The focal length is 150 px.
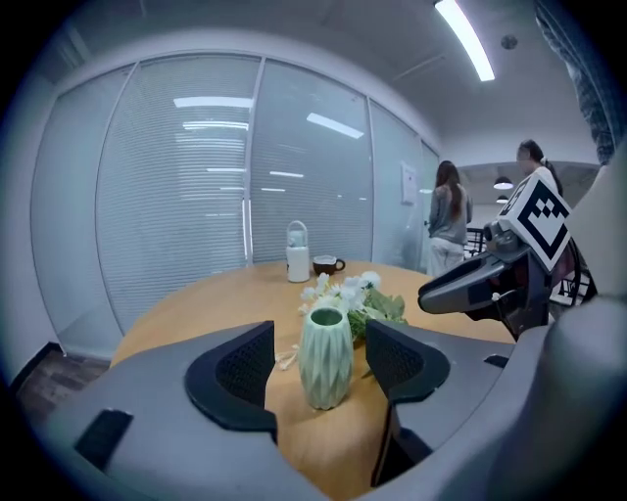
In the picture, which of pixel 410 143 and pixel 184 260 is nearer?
pixel 184 260

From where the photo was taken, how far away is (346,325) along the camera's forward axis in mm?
112

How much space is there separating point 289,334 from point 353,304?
14.2 centimetres

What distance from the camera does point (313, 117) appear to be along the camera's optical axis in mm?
908

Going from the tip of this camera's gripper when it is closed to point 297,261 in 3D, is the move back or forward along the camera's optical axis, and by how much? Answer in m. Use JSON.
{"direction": "forward", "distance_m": 0.401}

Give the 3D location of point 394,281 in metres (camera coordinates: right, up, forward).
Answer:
(0.289, -0.119, 0.512)

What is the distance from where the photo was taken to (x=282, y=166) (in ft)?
2.874

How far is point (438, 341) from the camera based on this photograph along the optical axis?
0.157 feet

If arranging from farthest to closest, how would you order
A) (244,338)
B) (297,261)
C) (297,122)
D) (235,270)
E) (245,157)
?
(297,122), (245,157), (235,270), (297,261), (244,338)

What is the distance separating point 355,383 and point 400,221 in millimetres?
1732

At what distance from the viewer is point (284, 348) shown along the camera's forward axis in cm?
22.1

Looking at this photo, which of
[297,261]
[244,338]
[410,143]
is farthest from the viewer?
[410,143]

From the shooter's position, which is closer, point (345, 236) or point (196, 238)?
point (196, 238)

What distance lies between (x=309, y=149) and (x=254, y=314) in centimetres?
107.3

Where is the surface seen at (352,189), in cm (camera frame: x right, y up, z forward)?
(29.1, 50.2, 116.1)

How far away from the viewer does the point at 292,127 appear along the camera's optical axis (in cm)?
85.4

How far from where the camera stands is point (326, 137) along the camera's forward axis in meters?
0.984

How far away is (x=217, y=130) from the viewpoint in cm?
64.6

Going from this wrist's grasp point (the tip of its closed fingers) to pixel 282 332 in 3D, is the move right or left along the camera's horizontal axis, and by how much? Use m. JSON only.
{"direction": "left", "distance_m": 0.076}

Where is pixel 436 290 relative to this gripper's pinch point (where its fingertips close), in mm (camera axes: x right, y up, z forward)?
(126, 8, 27)

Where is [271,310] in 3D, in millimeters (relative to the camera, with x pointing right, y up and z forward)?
(-112, -152, 343)

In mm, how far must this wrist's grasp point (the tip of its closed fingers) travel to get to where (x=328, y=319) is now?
22

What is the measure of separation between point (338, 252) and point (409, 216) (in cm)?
116.8

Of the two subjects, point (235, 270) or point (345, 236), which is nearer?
point (235, 270)

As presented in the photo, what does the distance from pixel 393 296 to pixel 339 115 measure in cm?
141.9

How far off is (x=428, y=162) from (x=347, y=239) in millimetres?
2071

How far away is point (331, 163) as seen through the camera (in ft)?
3.410
